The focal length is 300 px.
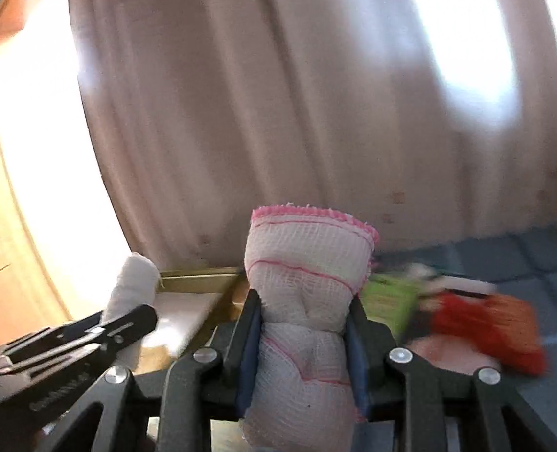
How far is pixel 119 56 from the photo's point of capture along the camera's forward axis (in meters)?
0.365

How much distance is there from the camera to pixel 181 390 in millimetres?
64

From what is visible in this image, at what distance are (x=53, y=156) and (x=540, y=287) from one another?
125.6 cm

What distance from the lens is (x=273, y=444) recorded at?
0.080 metres

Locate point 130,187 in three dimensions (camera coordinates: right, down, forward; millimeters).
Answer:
(-254, -63, 472)

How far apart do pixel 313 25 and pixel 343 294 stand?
0.331m

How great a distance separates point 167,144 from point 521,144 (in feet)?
1.622

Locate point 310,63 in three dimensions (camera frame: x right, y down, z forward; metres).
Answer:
(0.036, -0.198, 0.329)

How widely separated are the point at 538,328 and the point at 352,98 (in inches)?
13.22

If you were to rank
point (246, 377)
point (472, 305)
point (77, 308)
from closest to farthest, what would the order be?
1. point (246, 377)
2. point (472, 305)
3. point (77, 308)

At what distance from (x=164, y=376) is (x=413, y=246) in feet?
1.323

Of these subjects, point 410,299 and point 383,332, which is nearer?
point 383,332

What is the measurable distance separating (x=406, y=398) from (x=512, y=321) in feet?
0.678

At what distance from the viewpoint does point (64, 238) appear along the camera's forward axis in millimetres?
993

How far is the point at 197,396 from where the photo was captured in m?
0.064

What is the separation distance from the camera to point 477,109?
0.984 ft

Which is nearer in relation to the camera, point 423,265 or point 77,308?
point 423,265

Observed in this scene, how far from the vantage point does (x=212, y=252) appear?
1.624 ft

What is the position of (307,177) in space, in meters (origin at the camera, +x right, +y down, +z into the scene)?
(0.039, -0.065, 0.402)

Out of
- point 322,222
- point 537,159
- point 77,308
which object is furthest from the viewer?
point 77,308

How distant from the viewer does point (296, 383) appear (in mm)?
86

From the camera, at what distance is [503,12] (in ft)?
0.715
